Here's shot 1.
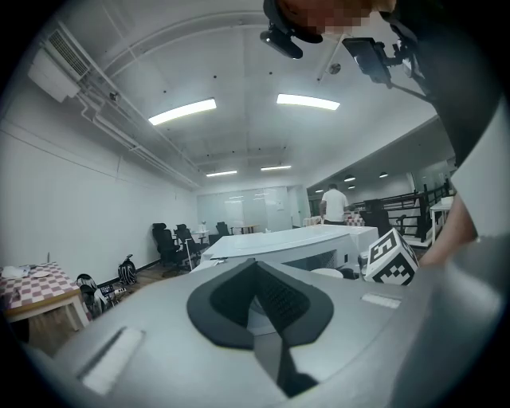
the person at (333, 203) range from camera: 7 feet
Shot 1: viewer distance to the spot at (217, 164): 18 feet
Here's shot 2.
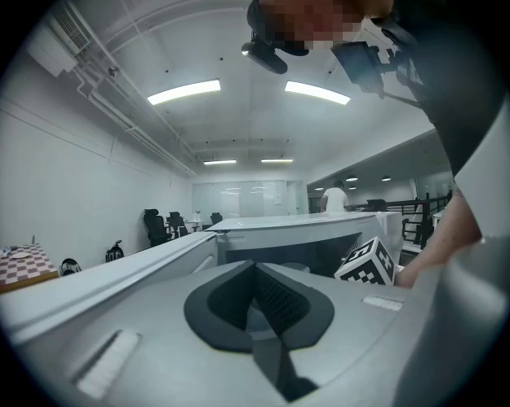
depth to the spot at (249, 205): 19 feet
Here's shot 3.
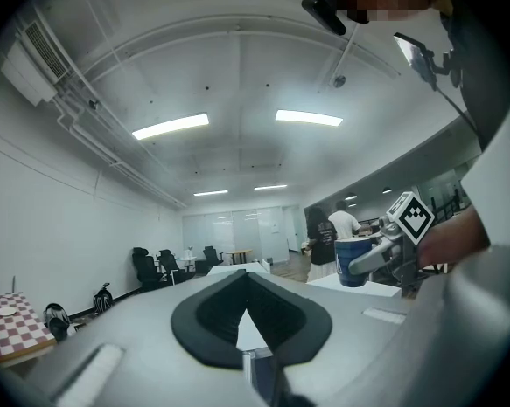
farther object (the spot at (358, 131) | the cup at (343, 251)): The spot at (358, 131)
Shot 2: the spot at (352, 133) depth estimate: 9 feet
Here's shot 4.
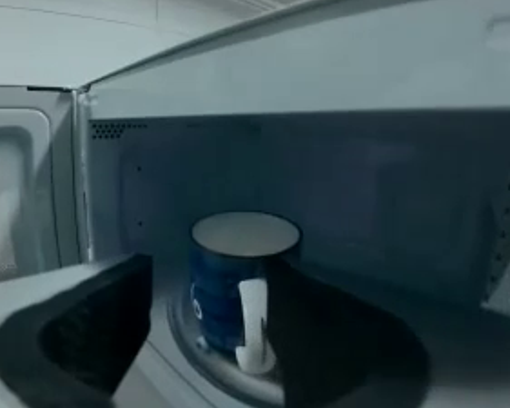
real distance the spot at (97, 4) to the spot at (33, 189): 11 feet
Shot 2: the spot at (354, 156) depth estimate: 9 feet
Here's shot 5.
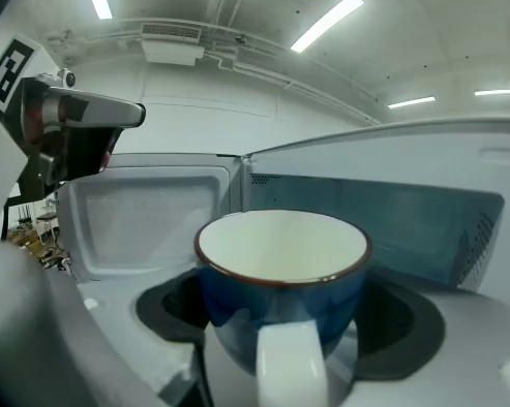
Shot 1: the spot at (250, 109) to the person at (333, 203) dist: 10 feet
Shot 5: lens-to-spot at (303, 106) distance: 11 feet
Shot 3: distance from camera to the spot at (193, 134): 10 feet
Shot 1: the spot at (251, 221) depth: 19 feet
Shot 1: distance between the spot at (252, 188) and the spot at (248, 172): 3 feet
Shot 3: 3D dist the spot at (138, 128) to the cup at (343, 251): 13 feet
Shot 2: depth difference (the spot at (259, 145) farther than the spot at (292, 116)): 6 feet
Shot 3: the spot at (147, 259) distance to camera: 7 feet
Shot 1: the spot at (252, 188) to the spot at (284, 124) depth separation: 8 feet
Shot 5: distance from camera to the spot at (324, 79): 10 feet
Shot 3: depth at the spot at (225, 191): 16 feet
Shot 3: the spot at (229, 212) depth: 19 feet
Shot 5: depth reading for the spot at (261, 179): 1 foot
